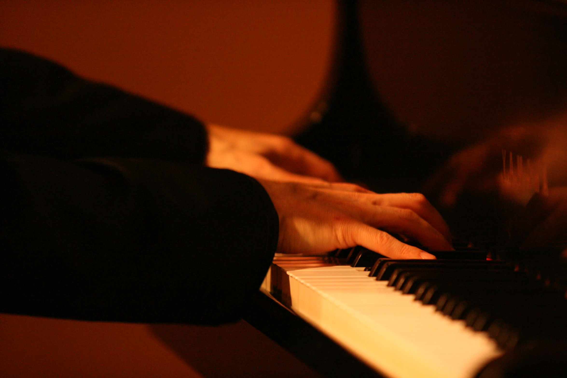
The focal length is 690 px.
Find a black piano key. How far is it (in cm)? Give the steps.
Location: (440, 273)
Edges: (388, 281), (509, 267)
Size in the image = √((509 − 388)² + (281 − 267)²) = 122 px
Physical size ≈ 8.5 cm
Distance from the camera = focal length × physical size / size in the image = 690 × 8.5 / 122 = 48.1 cm
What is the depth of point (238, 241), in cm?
49.2
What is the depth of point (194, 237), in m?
0.486
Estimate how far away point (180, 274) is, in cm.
48.1
